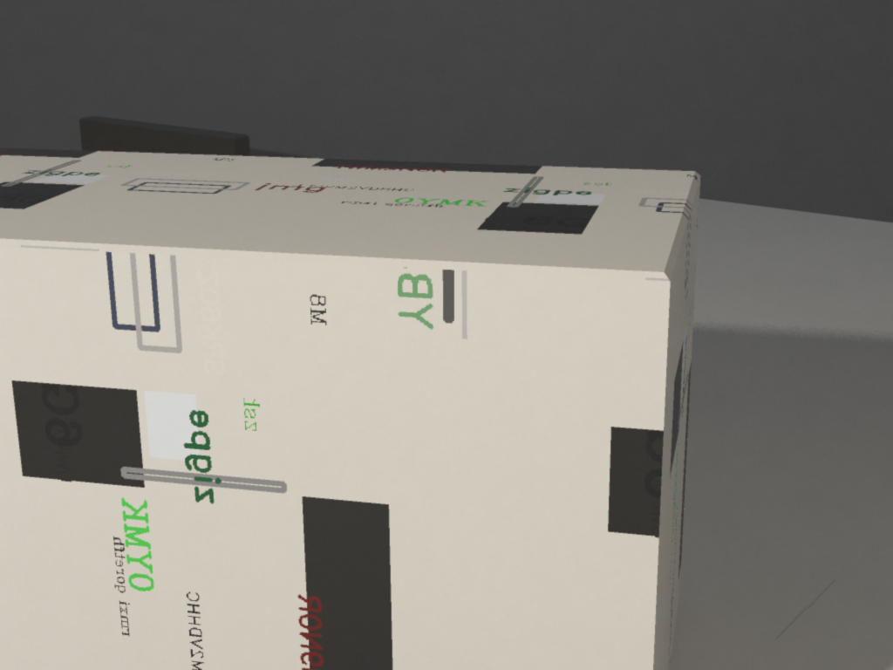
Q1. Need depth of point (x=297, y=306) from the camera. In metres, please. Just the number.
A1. 0.161

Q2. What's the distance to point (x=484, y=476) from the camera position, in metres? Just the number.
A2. 0.162

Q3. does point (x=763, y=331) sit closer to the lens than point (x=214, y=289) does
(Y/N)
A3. N

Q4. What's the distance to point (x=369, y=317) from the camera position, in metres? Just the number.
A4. 0.159

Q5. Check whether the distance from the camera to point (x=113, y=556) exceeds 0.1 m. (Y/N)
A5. Y

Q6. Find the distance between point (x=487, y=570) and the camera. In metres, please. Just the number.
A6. 0.166

